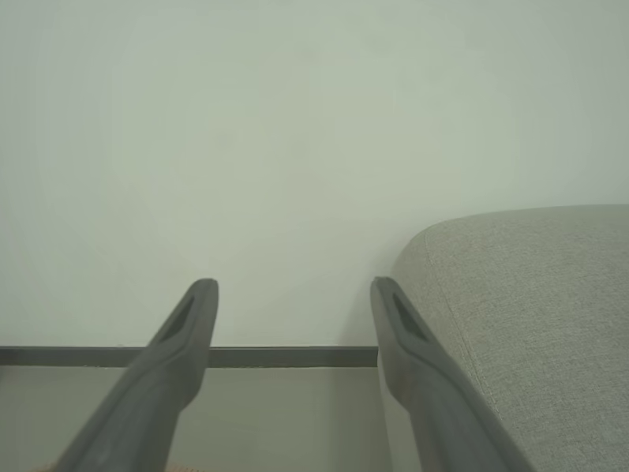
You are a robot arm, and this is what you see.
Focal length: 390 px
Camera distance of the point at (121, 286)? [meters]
0.633 meters or so.
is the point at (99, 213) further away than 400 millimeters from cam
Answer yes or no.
Yes.
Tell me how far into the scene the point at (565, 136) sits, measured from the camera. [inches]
The depth is 18.4 inches.
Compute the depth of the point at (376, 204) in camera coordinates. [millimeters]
Estimated at 530 millimeters.
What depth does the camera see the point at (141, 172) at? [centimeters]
It's about 53.7 centimeters away.
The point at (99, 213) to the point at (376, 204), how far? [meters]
Looks like 0.403 meters.
